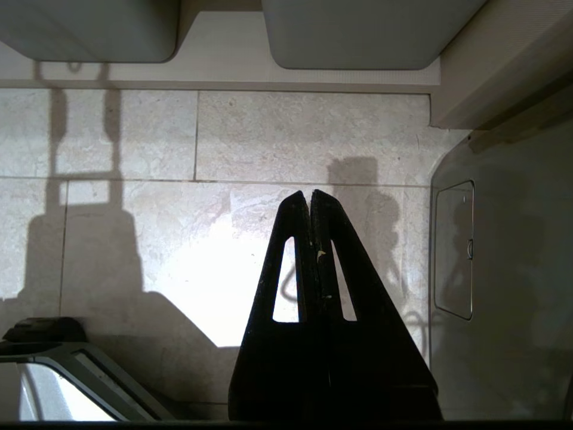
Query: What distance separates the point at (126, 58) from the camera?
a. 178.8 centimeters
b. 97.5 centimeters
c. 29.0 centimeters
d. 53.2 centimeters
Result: d
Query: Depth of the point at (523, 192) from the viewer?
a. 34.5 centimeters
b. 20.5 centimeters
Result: a
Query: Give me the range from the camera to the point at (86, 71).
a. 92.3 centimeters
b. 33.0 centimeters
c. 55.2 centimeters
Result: c
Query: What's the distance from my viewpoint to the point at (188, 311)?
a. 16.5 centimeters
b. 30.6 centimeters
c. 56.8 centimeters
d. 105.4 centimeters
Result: c
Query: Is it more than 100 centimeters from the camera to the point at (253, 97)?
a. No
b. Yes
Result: a
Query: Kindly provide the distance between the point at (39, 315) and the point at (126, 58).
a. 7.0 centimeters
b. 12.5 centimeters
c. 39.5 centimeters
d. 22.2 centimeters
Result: c
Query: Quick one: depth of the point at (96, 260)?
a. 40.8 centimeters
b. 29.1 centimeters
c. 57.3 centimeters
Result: c
